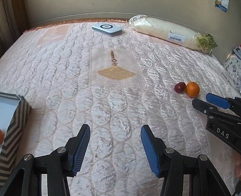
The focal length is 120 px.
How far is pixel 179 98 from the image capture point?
215 mm

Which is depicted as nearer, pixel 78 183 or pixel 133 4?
pixel 78 183

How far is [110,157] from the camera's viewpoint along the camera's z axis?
0.467 feet

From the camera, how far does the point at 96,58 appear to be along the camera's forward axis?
0.260 m

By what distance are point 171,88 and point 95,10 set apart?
2.001ft

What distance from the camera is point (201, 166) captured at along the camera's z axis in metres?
0.056

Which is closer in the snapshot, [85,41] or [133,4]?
[85,41]

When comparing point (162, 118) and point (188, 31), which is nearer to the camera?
point (162, 118)

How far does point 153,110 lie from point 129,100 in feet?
0.146

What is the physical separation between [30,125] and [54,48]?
0.229 metres

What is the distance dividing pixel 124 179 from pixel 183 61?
32.1 centimetres

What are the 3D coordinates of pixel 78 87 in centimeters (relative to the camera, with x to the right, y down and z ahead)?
(-7.4, -1.9, 20.6)

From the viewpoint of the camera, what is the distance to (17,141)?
0.398 feet

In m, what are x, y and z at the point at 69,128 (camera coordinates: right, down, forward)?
(-0.073, 0.044, 0.159)

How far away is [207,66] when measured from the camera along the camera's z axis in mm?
294

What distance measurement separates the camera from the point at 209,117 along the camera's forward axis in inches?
4.92

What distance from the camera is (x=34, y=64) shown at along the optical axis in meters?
0.235

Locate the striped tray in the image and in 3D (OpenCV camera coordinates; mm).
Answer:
[17, 127], at (-151, 44, 124)
